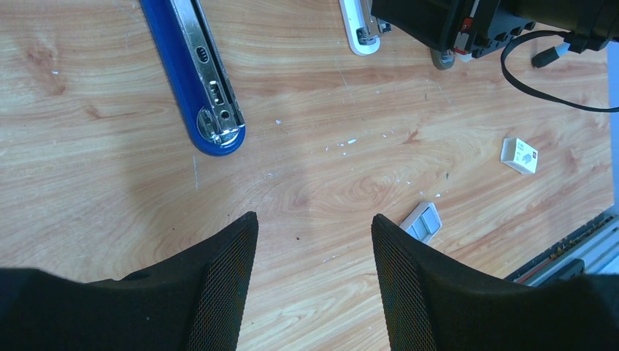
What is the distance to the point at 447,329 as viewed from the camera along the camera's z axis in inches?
2.47

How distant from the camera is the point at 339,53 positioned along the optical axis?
0.873ft

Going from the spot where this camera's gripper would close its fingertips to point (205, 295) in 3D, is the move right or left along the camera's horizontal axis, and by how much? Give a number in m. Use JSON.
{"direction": "left", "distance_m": 0.027}

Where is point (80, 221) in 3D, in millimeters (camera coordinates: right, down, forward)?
(-135, 25, 180)

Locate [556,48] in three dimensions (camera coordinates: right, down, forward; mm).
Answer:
(312, -168, 403)

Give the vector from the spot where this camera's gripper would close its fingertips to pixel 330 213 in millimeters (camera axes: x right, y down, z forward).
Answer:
(13, 10, 117)

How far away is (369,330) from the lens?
0.293 m

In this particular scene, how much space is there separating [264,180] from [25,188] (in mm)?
137

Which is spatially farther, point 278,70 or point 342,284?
point 342,284

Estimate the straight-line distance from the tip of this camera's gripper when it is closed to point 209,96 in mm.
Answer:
97

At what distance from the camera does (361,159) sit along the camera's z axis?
281 millimetres

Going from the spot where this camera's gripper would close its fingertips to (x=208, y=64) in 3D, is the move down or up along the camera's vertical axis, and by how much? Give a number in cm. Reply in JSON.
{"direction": "up", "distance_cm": 8.6}

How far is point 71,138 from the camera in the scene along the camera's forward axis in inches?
6.95

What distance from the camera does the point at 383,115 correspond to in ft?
0.962

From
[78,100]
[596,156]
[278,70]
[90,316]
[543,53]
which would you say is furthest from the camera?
[596,156]

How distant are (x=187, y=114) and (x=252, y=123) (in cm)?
4.5

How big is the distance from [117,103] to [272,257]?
0.146m

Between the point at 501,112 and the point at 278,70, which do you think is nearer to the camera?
the point at 278,70

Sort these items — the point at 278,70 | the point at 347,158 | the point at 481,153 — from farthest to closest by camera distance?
1. the point at 481,153
2. the point at 347,158
3. the point at 278,70

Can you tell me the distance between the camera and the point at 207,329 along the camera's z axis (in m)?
0.081

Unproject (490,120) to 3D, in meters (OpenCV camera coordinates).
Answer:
(0.212, -0.071, 0.380)

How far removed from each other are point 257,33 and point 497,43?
0.523 feet

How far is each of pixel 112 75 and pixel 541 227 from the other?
0.538 m

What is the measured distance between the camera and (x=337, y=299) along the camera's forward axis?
0.273 meters

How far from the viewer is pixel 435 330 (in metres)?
0.069

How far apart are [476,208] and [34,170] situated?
39.9 centimetres
